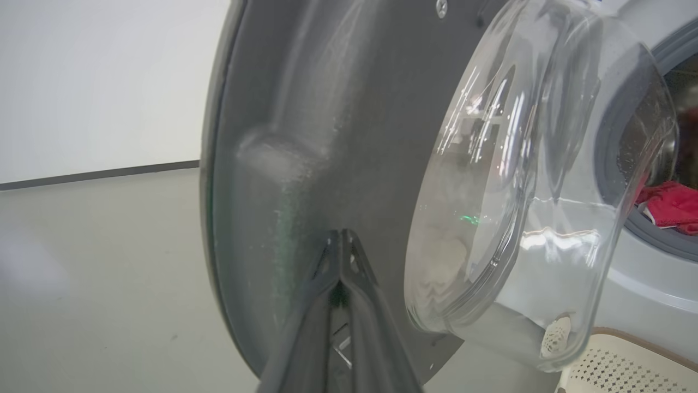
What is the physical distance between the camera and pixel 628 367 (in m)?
0.39

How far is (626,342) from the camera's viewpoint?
397 millimetres

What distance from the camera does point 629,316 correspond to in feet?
1.30

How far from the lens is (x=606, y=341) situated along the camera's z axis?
16.21 inches

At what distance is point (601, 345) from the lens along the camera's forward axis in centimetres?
41.4

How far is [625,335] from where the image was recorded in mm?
405

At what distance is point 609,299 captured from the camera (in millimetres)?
409

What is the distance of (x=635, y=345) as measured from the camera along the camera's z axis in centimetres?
38.9
